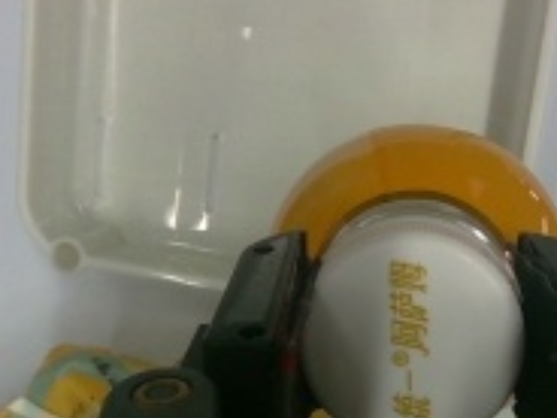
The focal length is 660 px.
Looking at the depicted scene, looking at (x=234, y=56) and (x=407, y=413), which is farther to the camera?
(x=234, y=56)

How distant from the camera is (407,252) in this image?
0.287 ft

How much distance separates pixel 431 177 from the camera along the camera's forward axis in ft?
0.382

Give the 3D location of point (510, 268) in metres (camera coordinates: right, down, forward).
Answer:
(0.034, 0.009, 0.093)

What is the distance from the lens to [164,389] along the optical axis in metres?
0.076

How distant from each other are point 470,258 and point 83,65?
0.841ft

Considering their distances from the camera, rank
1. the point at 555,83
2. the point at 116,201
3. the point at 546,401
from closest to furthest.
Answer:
1. the point at 546,401
2. the point at 555,83
3. the point at 116,201

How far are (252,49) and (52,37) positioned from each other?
82 millimetres

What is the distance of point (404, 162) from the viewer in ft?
0.391

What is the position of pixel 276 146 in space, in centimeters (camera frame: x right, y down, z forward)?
(0.0, -2.7, 29.6)

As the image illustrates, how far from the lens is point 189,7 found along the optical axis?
0.979ft

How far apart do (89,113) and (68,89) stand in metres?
0.014

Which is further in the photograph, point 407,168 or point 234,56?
point 234,56

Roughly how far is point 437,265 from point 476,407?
0.021 m

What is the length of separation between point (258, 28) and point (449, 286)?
8.88 inches

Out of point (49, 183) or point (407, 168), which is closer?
point (407, 168)

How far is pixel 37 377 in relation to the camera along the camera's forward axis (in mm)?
284

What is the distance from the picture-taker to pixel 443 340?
0.088m

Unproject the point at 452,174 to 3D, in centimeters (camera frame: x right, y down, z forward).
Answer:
(3.2, -0.6, 11.7)

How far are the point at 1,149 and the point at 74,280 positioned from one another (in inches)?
2.75

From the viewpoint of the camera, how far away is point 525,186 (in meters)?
0.123

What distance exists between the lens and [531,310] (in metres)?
0.090

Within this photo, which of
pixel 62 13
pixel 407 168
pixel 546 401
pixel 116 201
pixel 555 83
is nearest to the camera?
pixel 546 401
